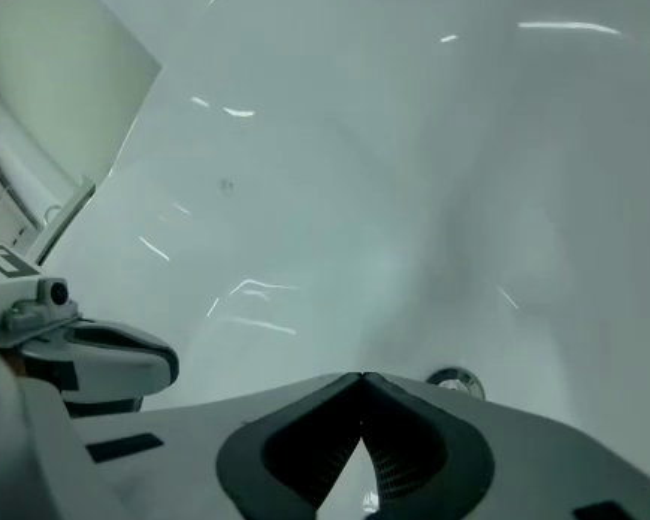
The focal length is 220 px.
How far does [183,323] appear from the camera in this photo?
1.692 ft

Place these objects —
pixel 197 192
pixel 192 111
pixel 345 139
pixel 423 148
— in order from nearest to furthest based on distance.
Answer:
pixel 423 148 < pixel 345 139 < pixel 192 111 < pixel 197 192

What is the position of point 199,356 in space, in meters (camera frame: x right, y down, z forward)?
(-0.295, 0.218, 0.475)

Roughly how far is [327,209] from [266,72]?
18.8cm

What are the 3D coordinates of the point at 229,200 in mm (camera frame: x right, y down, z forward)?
(-171, -104, 390)

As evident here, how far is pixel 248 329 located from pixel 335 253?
23.3 centimetres

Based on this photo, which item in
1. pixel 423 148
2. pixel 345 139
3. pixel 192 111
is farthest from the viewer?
pixel 192 111

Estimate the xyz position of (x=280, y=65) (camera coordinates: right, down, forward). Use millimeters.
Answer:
(-57, -215, 207)

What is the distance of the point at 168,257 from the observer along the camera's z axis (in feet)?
1.68

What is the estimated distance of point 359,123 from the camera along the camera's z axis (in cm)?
21.6

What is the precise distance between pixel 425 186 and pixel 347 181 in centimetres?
9.6

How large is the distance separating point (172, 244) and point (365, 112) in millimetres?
502

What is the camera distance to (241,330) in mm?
427

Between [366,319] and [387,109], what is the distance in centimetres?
25.7

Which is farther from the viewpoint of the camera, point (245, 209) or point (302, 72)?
point (245, 209)

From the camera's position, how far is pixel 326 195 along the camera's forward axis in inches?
11.71

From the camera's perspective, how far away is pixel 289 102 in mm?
236

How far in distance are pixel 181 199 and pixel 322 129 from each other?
0.34 metres

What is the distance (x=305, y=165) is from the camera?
286 millimetres

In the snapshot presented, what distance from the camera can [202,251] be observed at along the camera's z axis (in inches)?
18.41

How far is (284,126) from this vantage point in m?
0.26

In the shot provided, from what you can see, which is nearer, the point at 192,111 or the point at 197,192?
the point at 192,111
